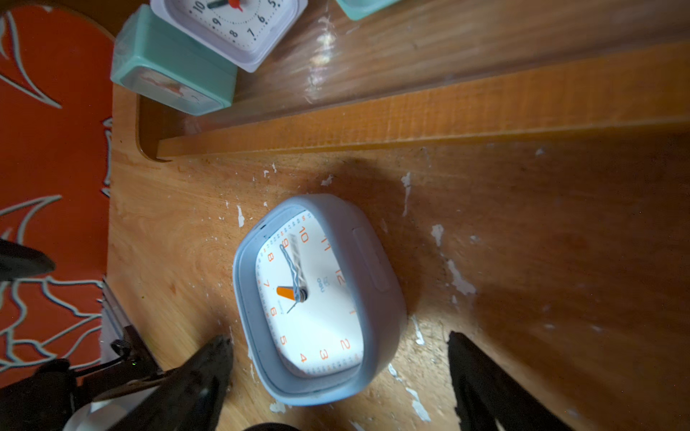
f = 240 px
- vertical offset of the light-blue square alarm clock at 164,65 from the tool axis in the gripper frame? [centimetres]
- up 9.6 cm
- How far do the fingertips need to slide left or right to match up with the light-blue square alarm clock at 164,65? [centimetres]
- left 10.6 cm
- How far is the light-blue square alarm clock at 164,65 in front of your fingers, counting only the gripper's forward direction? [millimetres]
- 103 mm
